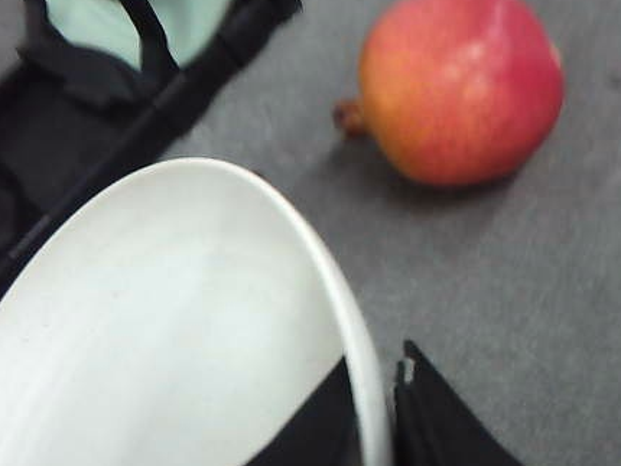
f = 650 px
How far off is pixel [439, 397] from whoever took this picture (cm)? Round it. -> 10 centimeters
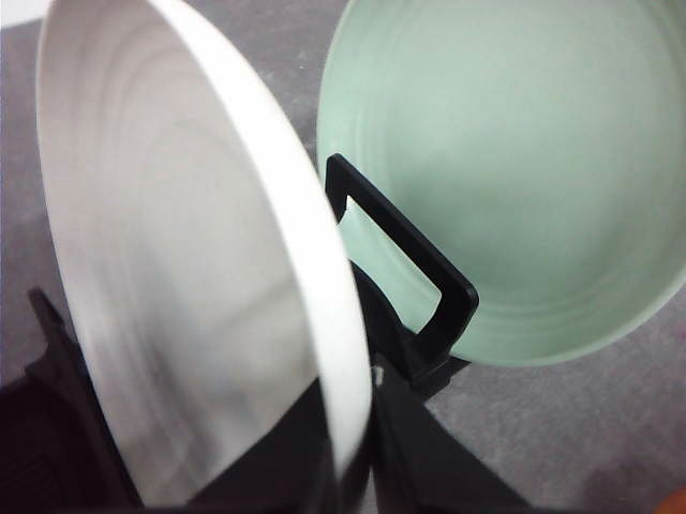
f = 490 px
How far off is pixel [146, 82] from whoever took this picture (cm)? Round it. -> 15 centimeters
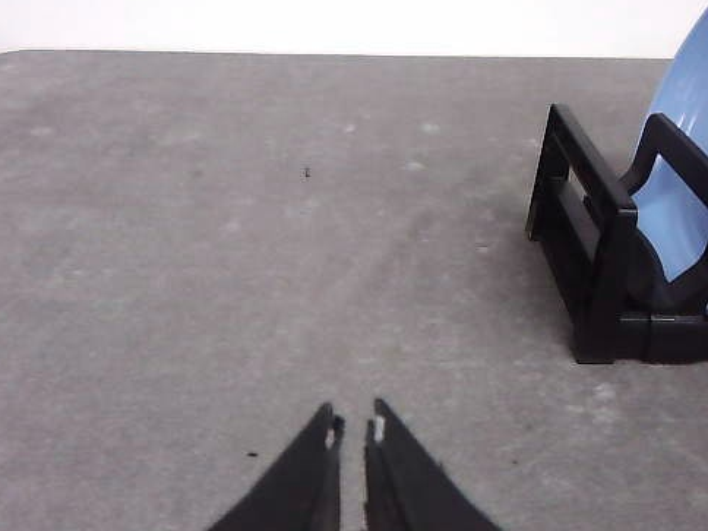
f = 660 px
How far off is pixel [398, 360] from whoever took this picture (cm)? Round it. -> 30 centimeters
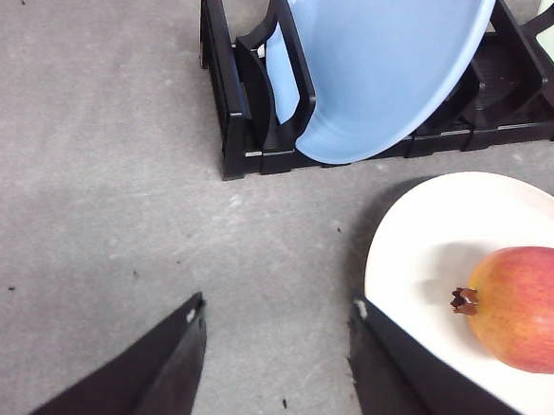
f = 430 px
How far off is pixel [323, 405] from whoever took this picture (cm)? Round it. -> 27 centimeters
